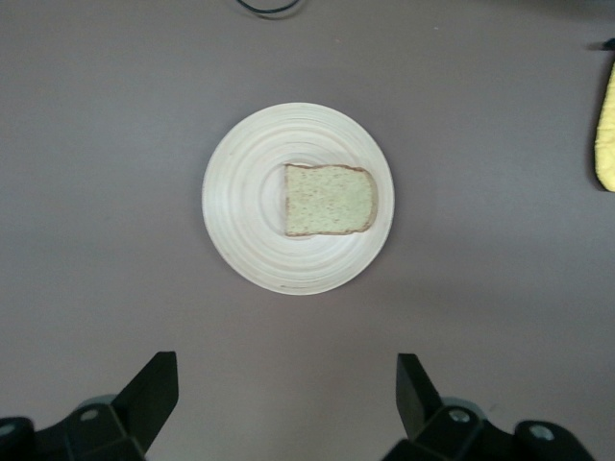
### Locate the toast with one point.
(329, 201)

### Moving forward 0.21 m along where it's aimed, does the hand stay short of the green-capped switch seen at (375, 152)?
not visible

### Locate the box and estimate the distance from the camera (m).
no box in this image

